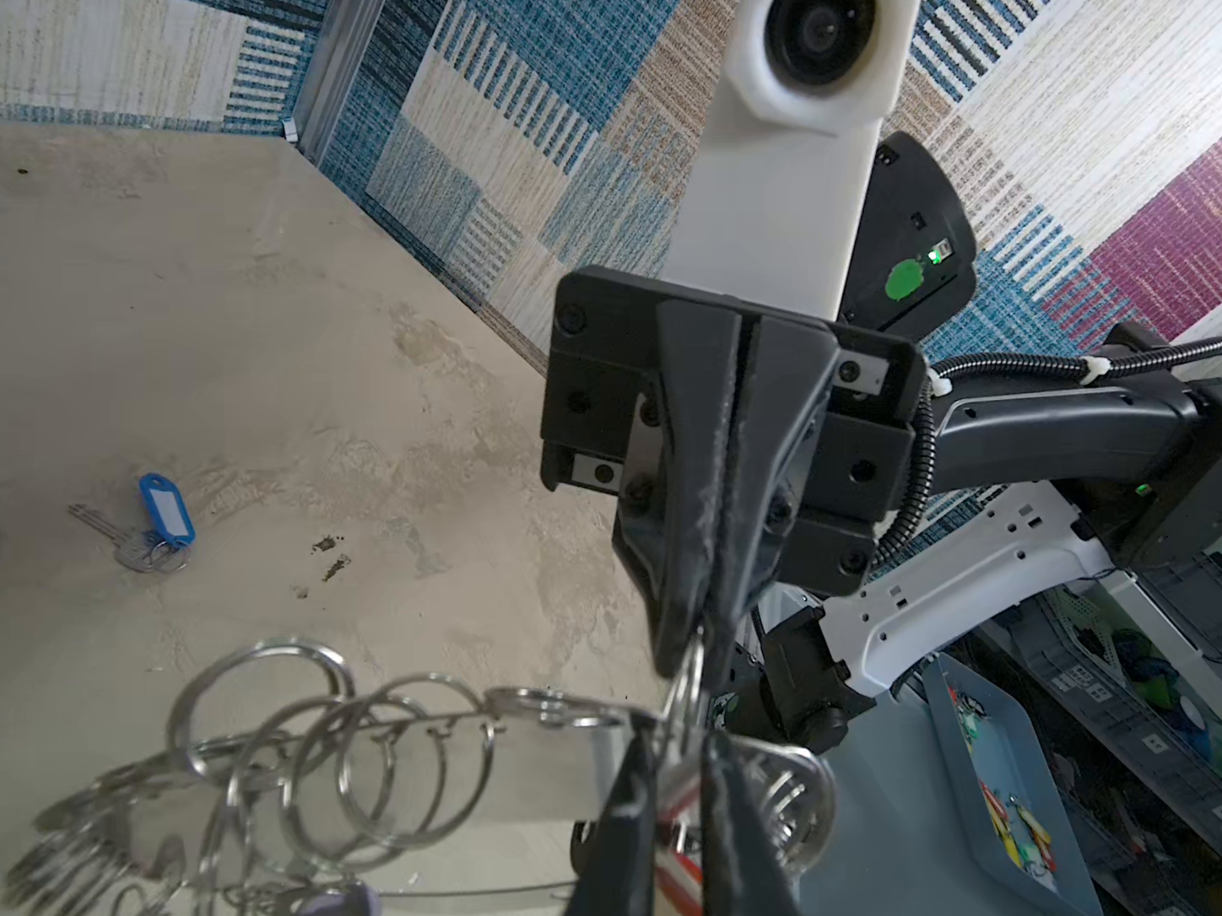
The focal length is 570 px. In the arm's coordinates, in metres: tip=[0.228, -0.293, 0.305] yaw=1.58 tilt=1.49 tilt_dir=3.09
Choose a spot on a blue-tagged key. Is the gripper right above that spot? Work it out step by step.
Blue-tagged key: at (161, 498)
Where the gripper would land: below the image
Error right in the image ≈ -0.172 m
Error up in the image ≈ 0.216 m
Image right, in the arm's axes = (cos(yaw), sin(yaw)) = (cos(1.58), sin(1.58)) = (-0.009, 1.000)
Image up, in the arm's axes = (-sin(yaw), cos(yaw)) = (-1.000, -0.009)
Move = error right × image right + error up × image up = -0.172 × (-0.009, 1.000) + 0.216 × (-1.000, -0.009) = (-0.214, -0.174) m
Goal = tip + move = (0.228, -0.293) + (-0.214, -0.174) = (0.014, -0.467) m
Distance to move = √((-0.214)² + (-0.174)²) = 0.276 m
Lined up (within 0.02 m)? 0.276 ≥ 0.02, so no
